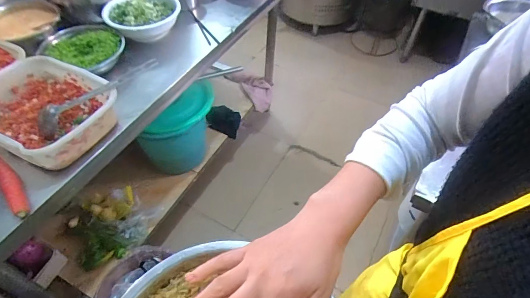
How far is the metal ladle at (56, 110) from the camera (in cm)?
80.1
